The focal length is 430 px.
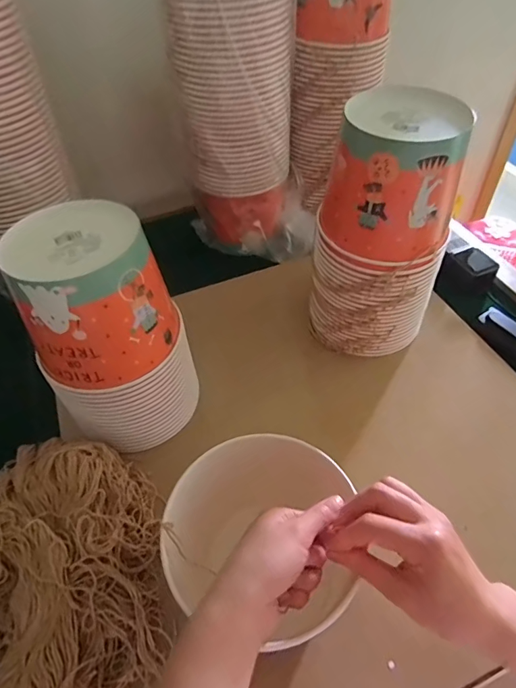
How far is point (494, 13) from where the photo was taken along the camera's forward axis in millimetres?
1108

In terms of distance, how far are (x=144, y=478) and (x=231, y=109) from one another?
1.600ft

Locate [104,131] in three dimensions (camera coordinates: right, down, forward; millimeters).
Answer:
(-300, -414, 847)

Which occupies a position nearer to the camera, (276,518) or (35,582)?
(276,518)

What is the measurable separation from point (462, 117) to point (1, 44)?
19.69 inches

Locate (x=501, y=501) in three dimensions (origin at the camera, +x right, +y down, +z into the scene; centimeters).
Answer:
(27.3, 17.7, 48.7)

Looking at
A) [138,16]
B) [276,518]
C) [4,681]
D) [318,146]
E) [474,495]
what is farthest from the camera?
[138,16]

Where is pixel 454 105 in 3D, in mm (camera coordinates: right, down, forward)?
(204, -248, 451)

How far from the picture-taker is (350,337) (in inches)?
23.57

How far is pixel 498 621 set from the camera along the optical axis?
283 millimetres

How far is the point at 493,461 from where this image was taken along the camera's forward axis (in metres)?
0.51

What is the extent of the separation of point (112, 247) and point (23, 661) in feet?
1.21

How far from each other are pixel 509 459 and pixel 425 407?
10.9cm

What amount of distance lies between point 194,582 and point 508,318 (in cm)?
55.5

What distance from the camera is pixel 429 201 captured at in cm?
44.9

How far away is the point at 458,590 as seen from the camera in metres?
0.28

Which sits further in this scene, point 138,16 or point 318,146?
point 138,16

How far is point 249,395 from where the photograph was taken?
912mm

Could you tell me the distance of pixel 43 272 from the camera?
0.38 m

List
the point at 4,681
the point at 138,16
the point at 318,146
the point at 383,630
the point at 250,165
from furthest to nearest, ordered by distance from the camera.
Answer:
the point at 138,16 > the point at 318,146 > the point at 250,165 > the point at 383,630 > the point at 4,681

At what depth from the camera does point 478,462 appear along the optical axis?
515 mm

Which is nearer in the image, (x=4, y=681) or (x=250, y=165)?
(x=4, y=681)

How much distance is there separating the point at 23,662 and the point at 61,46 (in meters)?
0.90
